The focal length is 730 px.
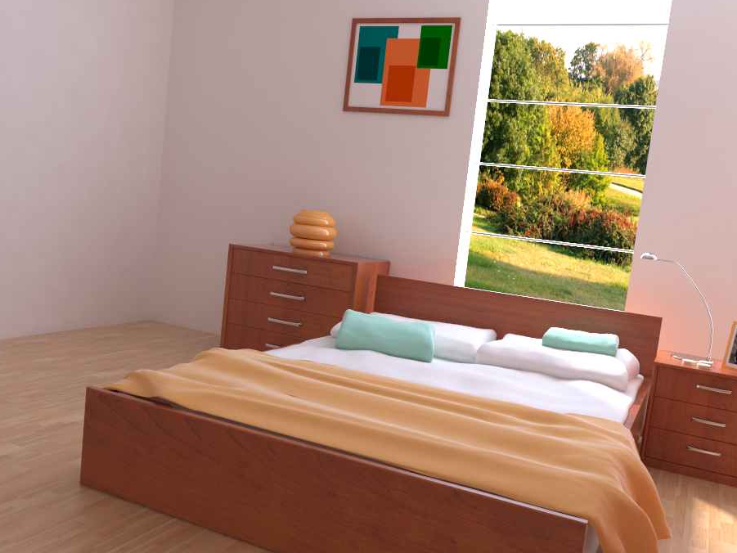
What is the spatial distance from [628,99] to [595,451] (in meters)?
4.28

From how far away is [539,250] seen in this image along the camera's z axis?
5.78 meters

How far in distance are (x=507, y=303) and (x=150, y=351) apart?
1934 millimetres

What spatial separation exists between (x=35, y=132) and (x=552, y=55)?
3.79m

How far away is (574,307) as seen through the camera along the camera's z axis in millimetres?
3431

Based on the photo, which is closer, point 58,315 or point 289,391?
point 289,391

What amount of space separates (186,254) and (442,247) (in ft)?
5.76

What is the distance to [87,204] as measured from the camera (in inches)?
168

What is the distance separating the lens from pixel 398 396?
224cm

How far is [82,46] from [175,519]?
10.0ft

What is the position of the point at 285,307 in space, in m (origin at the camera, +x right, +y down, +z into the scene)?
(-0.45, 0.17, 3.94)

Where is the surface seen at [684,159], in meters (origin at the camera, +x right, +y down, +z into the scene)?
(1.49, -0.56, 3.44)

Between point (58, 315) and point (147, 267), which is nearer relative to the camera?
point (58, 315)

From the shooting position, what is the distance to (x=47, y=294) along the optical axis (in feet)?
13.4

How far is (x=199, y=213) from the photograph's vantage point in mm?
4661

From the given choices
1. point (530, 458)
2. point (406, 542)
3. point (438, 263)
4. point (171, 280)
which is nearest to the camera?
point (406, 542)

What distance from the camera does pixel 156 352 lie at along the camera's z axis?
13.0 ft

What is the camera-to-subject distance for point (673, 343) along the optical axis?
11.4 feet

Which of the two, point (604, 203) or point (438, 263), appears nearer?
point (438, 263)

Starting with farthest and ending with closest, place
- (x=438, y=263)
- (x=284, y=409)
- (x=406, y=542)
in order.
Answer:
(x=438, y=263), (x=284, y=409), (x=406, y=542)

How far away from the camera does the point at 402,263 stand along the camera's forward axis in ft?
13.4

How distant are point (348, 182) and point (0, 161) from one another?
1822 millimetres

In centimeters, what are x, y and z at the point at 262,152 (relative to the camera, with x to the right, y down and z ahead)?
(-64, -75, 444)
